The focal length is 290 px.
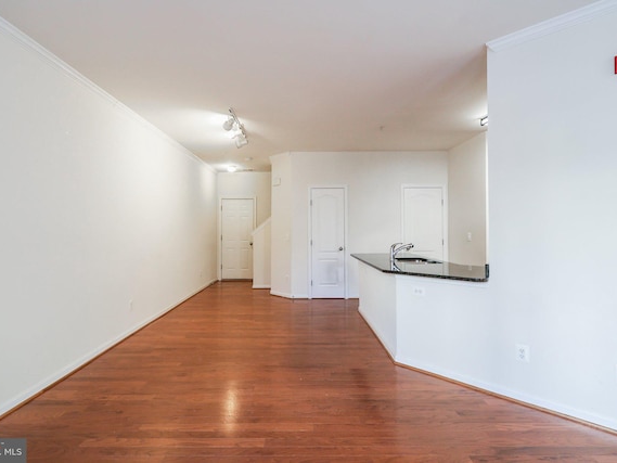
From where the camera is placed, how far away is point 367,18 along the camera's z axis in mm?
1947

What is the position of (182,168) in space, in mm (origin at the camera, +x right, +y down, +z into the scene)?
(-2210, -1100, 4921)

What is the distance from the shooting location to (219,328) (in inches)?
146

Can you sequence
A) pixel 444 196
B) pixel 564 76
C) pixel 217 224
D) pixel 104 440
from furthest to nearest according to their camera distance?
pixel 217 224 > pixel 444 196 > pixel 564 76 > pixel 104 440

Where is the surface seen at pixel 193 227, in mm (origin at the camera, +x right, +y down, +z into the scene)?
(-2239, -85, 5460)

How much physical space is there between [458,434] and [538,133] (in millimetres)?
2105

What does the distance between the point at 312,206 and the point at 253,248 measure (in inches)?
85.9

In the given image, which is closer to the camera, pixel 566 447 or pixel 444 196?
pixel 566 447

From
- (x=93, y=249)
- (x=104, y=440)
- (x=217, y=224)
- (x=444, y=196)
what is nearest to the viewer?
(x=104, y=440)

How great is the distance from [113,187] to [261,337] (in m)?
2.39

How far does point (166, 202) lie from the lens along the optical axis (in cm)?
430

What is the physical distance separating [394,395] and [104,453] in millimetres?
1914

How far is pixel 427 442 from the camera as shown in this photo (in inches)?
67.6

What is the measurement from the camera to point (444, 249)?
5.45 meters

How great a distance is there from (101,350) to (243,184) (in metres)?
4.99

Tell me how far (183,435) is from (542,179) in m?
2.95

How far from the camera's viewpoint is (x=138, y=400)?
2085mm

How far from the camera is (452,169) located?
525 centimetres

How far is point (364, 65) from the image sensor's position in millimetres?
2516

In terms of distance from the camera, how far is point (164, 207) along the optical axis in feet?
13.9

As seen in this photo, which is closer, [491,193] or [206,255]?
[491,193]

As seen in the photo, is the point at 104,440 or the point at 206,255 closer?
the point at 104,440

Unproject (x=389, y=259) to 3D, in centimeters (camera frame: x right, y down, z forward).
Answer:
(98, 34, 352)
